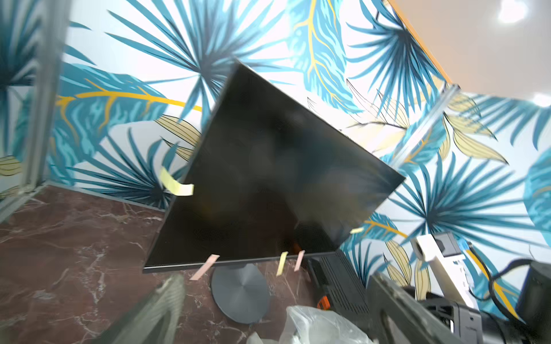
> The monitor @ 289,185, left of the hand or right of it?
Right
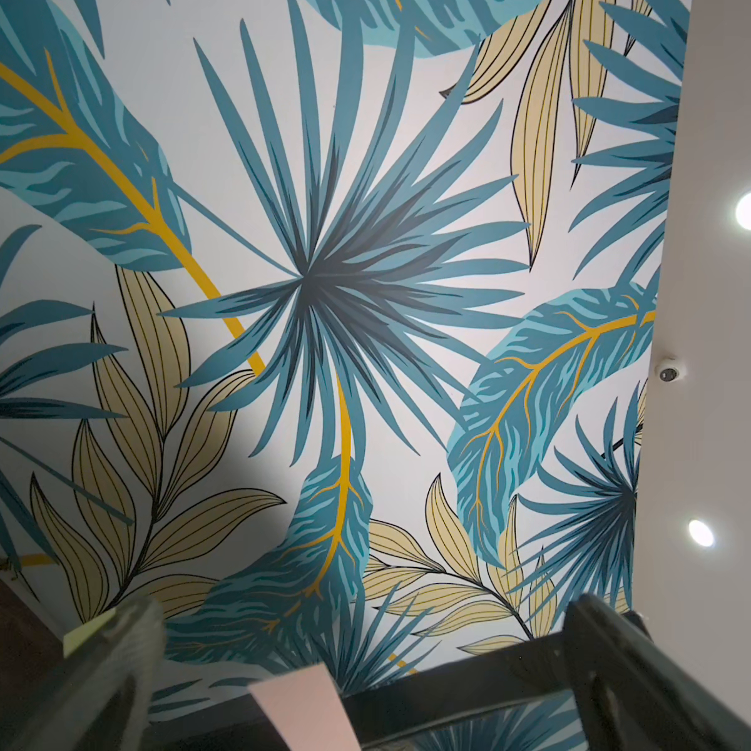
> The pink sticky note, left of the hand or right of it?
Left
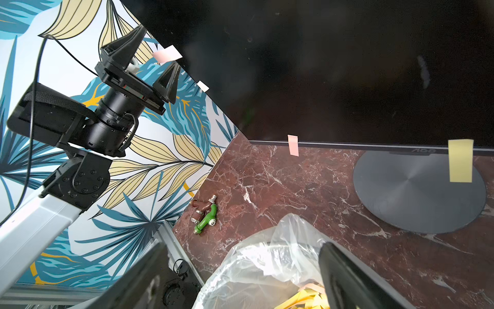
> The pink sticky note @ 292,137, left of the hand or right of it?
Right
